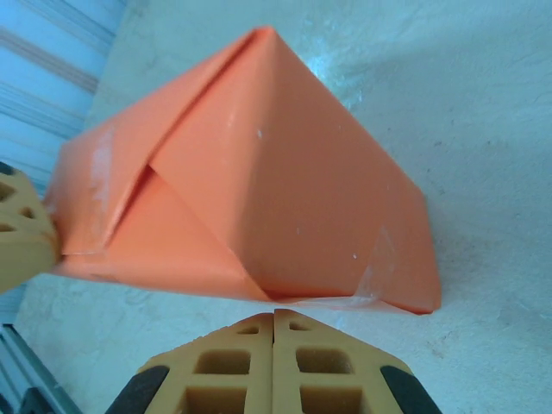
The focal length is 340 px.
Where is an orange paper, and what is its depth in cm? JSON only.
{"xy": [238, 185], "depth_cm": 7.6}
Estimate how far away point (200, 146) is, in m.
0.085
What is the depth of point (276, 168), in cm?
8.4
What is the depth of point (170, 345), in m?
0.306
